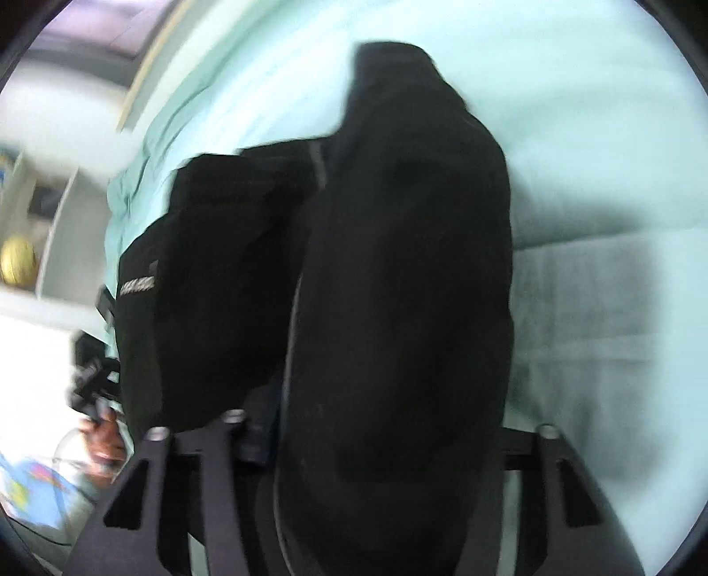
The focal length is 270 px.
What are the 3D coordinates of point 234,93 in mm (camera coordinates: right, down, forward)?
(-211, -355, 349)

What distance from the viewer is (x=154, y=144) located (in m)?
0.606

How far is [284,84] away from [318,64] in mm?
54

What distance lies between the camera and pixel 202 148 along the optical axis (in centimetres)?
37.1

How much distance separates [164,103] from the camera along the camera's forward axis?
0.535 meters

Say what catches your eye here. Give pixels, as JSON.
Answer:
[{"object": "garment", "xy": [398, 266]}, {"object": "small label", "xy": [137, 283]}]

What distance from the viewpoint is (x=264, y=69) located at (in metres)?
0.300

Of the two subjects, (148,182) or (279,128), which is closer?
(279,128)

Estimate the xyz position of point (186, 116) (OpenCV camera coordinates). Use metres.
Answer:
(-0.448, -0.474, 0.509)

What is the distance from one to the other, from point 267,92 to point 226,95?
0.679 ft

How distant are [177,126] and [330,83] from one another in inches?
25.45

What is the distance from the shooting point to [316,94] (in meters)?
0.201

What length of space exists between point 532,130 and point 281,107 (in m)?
0.241

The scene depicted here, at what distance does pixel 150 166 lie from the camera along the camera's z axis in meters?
0.660

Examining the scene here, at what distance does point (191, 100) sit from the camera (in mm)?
490

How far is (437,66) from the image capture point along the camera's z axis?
12.6 cm
